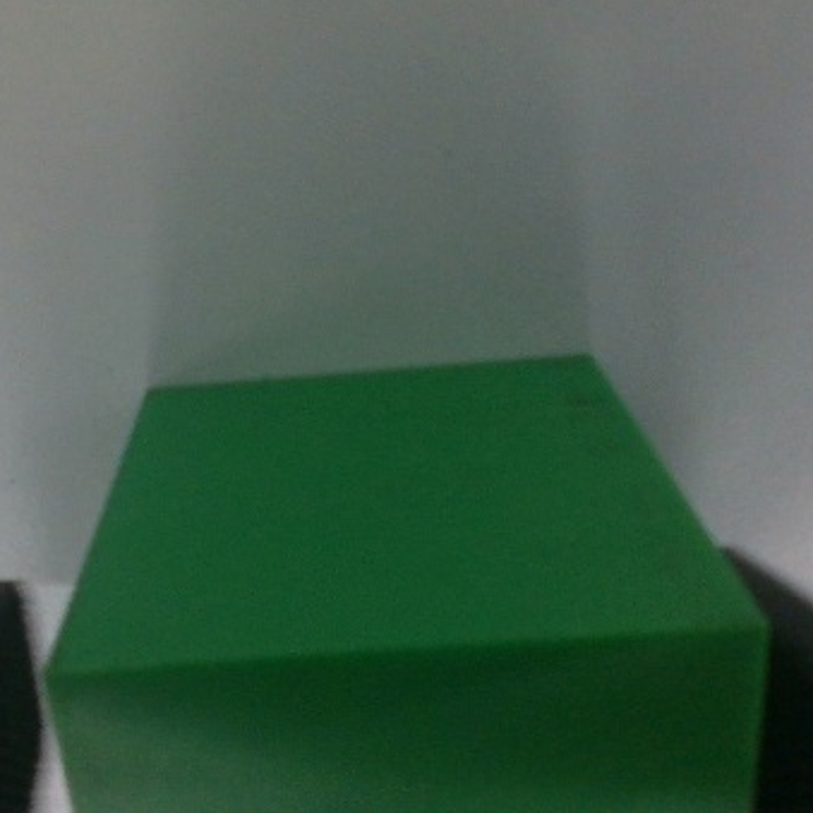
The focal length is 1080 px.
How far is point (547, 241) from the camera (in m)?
0.12
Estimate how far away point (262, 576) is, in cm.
8.6
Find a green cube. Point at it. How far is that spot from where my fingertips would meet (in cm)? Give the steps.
Where the fingertips would meet: at (348, 647), depth: about 11.9 cm
Green cube: at (399, 552), depth: about 8.7 cm
Forward = object depth - fingertip depth = 8.7 - 11.9 = -3.2 cm
Right of the fingertips: about 0.3 cm
Down from the fingertips: about -1.5 cm
Distance = sqrt(forward^2 + right^2 + down^2) = sqrt((-3.2)^2 + 0.3^2 + (-1.5)^2) = 3.5 cm
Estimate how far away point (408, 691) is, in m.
0.08
